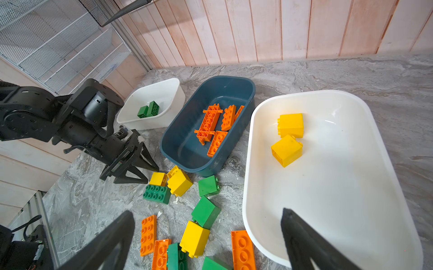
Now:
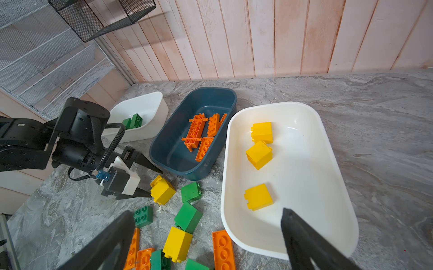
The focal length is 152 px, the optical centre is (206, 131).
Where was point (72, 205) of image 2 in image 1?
[95, 188]
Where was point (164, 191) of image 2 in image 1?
[181, 182]
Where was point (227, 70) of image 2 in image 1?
[249, 54]
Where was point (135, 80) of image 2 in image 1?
[152, 66]
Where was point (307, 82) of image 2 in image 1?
[349, 66]
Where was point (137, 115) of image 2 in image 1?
[153, 102]
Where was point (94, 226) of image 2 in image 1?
[115, 210]
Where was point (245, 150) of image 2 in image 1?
[270, 144]
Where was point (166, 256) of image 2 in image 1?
[182, 250]
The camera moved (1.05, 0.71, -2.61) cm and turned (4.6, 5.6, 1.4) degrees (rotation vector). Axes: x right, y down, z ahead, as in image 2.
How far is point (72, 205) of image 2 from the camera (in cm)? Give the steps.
Same point in image 1: (95, 188)
Lens distortion: small, but non-square pixels can throw off triangulation
Depth ~ 45.5 cm
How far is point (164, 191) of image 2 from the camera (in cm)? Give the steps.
Same point in image 1: (181, 182)
Lens distortion: small
With the camera's turn undone = (181, 182) rotated by (-4.6, -5.6, -1.4) degrees = (166, 198)
Parallax in y = 198 - 191 = 7 px, too small to triangulate
Depth ~ 33.1 cm
